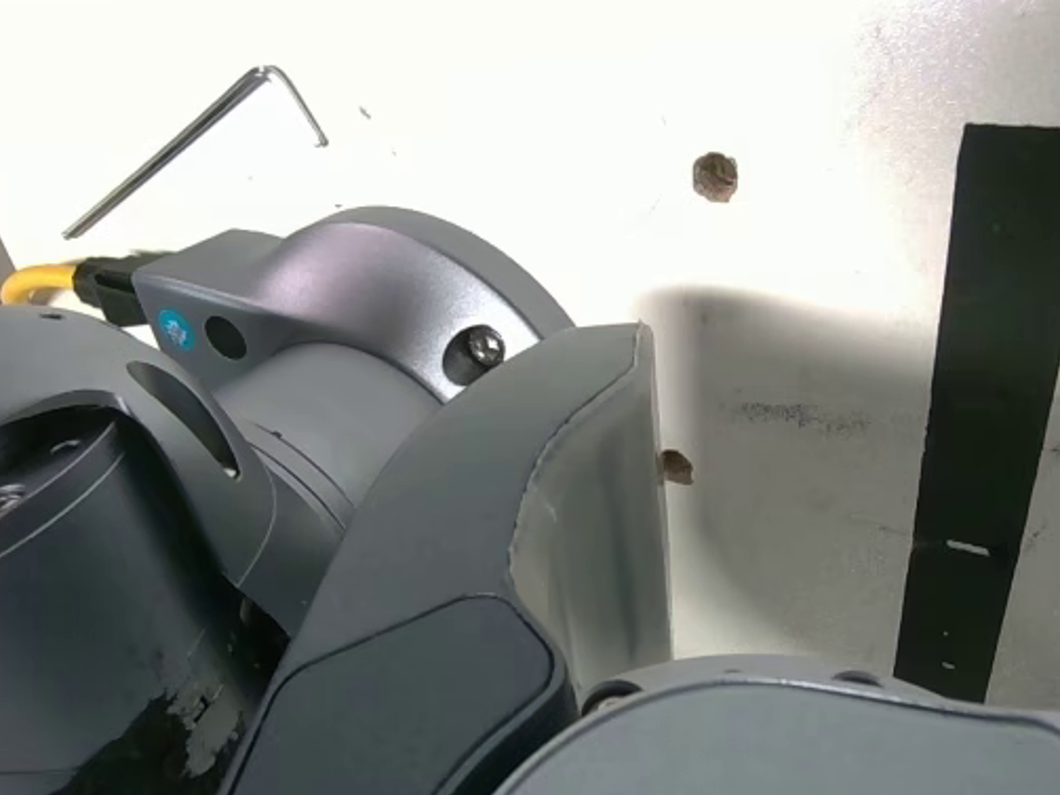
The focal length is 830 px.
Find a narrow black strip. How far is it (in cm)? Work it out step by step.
Position in the image: (1025, 180)
Edges: (933, 394), (1046, 418)
Apparent size = √((1046 - 933)² + (418 - 394)²) = 116 px
True size ≈ 1.9 cm
Distance from the camera = focal length × true size / apparent size = 830 × 1.9 / 116 = 13.6 cm
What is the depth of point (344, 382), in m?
0.16
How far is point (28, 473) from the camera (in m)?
0.10
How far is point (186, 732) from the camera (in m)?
0.12
